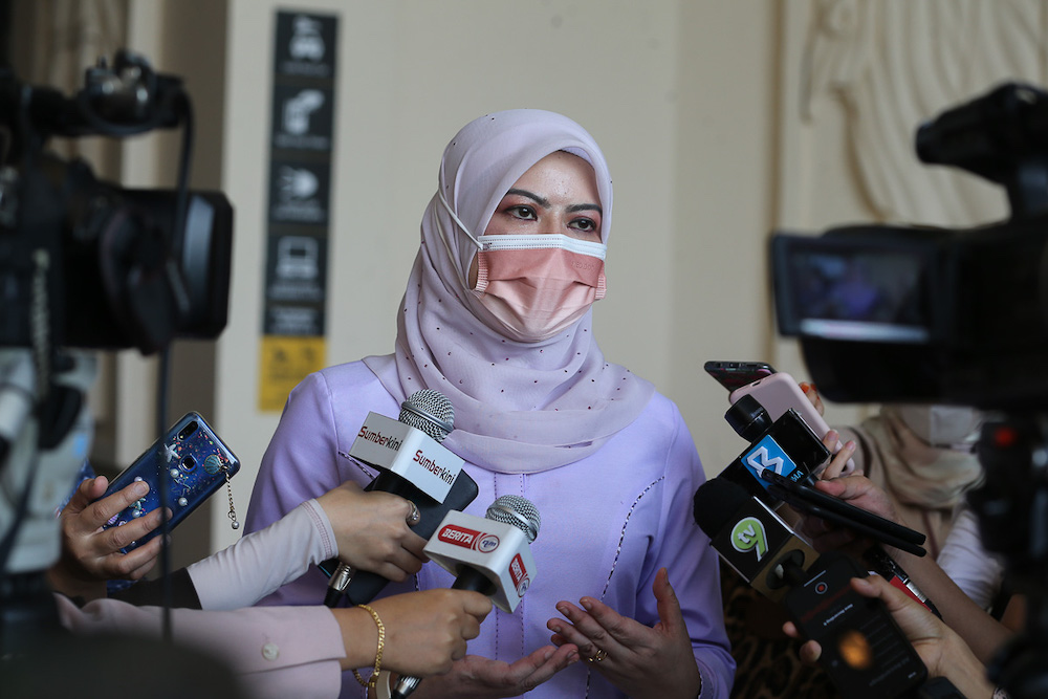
A straight line from the surface at <515, 378> to the recording smartphone at <843, 514> would be 0.4 m long.
The distance of the surface at <540, 259> from the microphone with foam head at <406, 485> is about 0.3 m.
The recording smartphone at <843, 514> sits 1.5 m from the camera.
The distance of the phone with blue case at <179, 471> from the white sleeve at <264, 560> is about 0.2 m.
The depth of the phone with blue case at <179, 471> is 1.5 m.
The camera is separated from the white sleeve at <264, 560> by 1.4 m.
The picture puts the microphone with foam head at <406, 485> at a depth of 1.4 m.
